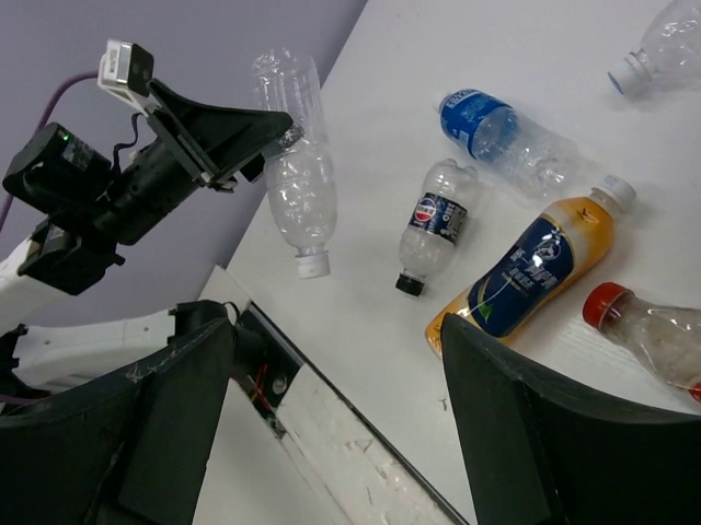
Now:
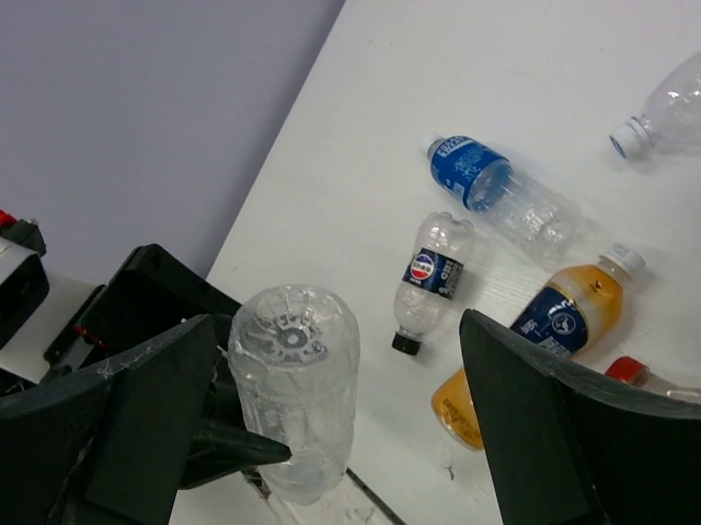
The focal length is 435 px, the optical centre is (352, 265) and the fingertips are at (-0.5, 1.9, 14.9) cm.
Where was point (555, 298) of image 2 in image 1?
[544, 227]
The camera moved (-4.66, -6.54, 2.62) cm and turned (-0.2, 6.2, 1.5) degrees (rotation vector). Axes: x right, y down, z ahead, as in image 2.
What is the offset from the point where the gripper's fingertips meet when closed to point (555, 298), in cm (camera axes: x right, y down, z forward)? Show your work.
Same point in image 1: (544, 227)
Lens distortion: small
Corrected for the turn = (544, 227) rotated by (0.2, -6.2, -1.5) degrees = (489, 223)
Parallax in y = 223 - 298 = -75 px
Pixels from centre = 223 - 265 = -42 px
Depth = (focal length · move down - pixels from centre · move ahead) / parallax = (435 · (-6.54) - (-42) · 2.62) / (-75) = (-2844.9 - (-110.04)) / (-75) = -2734.86 / (-75) = 36.5 cm
Right of the camera ≈ 17.2 cm
Down from the camera ≈ 2.7 cm
From the fingertips = (right, down, depth) - fingertips = (17.2, 2.7, 36.5) - (-0.5, 1.9, 14.9) = (17.7, 0.8, 21.6) cm
Between the fingers? no
